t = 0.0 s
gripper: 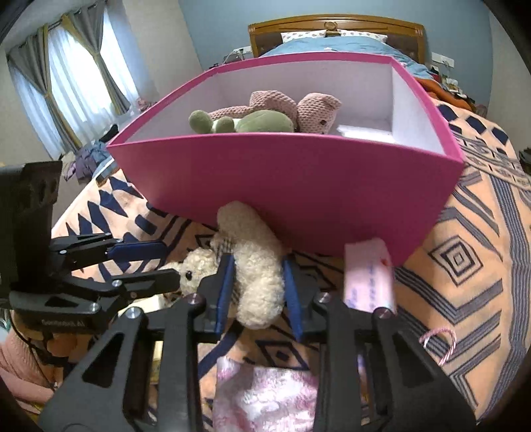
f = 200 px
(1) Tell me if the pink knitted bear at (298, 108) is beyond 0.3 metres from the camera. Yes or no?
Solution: no
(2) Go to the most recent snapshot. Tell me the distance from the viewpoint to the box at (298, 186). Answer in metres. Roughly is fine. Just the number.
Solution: 0.10
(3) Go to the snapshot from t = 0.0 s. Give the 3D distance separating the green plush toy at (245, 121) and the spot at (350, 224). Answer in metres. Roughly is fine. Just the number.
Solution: 0.16
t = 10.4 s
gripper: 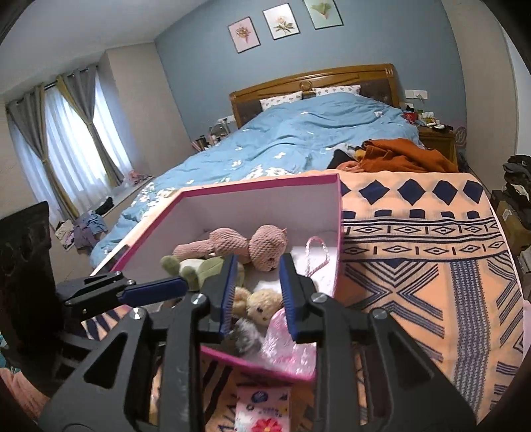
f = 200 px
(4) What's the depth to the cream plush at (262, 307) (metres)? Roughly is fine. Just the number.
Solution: 0.20
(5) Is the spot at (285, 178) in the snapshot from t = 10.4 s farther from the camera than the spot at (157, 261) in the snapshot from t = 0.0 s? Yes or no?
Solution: yes
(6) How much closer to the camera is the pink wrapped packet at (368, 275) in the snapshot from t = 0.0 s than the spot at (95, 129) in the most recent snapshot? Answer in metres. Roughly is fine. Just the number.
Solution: 1.69
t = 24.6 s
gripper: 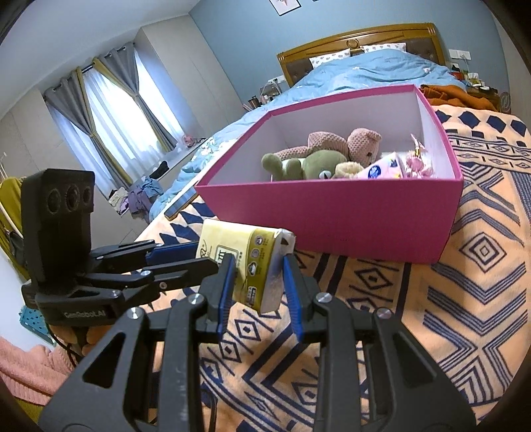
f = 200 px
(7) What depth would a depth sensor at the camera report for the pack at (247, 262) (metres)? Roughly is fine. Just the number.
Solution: 0.12
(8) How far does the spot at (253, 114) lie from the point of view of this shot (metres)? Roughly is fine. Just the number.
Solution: 1.40
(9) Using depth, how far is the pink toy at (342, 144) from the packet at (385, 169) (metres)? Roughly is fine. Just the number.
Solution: 0.12
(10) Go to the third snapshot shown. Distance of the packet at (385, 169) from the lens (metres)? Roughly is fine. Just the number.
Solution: 0.16
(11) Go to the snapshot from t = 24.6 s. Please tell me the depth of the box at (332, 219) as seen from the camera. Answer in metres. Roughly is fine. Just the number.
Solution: 0.17
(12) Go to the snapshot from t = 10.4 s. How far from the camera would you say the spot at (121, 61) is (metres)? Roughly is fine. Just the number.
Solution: 1.63
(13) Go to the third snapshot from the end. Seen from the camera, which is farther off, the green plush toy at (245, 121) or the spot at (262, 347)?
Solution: green plush toy at (245, 121)
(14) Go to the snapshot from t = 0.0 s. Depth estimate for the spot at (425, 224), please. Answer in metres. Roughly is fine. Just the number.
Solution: 0.08
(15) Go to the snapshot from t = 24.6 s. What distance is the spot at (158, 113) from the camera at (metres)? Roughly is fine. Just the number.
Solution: 2.28
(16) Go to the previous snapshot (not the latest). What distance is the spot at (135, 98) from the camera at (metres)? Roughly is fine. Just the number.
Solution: 1.96
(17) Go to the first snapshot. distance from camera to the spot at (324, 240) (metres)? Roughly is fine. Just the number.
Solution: 0.14
